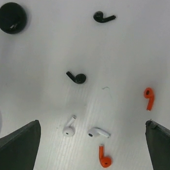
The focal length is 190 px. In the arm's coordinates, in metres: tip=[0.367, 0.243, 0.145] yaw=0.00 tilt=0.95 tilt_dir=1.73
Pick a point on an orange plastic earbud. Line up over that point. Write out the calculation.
Orange plastic earbud: pixel (105, 158)
Going straight down, the gripper lands at: (113, 117)
Gap right in the image ~ -0.012 m
Gap up in the image ~ -0.059 m
Image right, in the arm's axes = (cos(yaw), sin(yaw)) = (cos(0.00), sin(0.00)) = (1.000, 0.000)
Image up, in the arm's axes = (-sin(yaw), cos(yaw)) = (0.000, 1.000)
Move = gap right * image right + gap up * image up = -0.012 * (1.000, 0.000) + (-0.059) * (0.000, 1.000) = (-0.012, -0.059) m
Goal = tip + move = (0.367, 0.243) + (-0.012, -0.059) = (0.355, 0.184) m
Distance to move = sqrt((-0.012)**2 + (-0.059)**2) = 0.060 m
Lined up before moving (within 0.02 m)? 0.060 >= 0.02, so no
